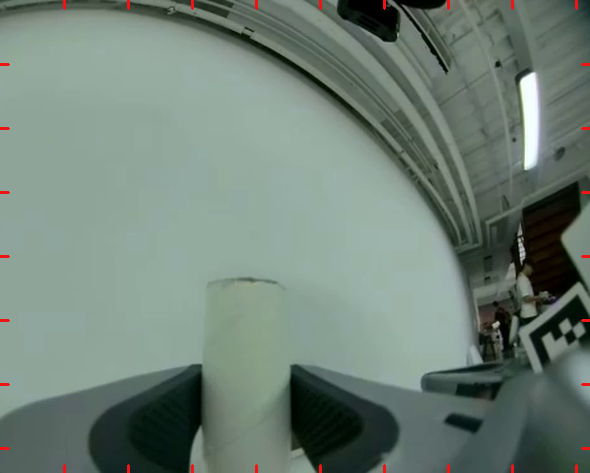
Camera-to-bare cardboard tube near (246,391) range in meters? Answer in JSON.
{"answer_m": 0.075}
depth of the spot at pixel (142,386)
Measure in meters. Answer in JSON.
{"answer_m": 0.049}
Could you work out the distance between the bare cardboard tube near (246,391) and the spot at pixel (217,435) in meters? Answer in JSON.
{"answer_m": 0.033}
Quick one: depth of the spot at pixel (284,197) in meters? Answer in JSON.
{"answer_m": 0.377}
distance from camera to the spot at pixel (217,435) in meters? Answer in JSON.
{"answer_m": 0.063}
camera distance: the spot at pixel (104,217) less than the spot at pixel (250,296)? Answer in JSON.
{"answer": false}
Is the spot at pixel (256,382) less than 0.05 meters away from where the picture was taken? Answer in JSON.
{"answer": false}
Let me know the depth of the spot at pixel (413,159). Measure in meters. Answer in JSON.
{"answer_m": 1.709}
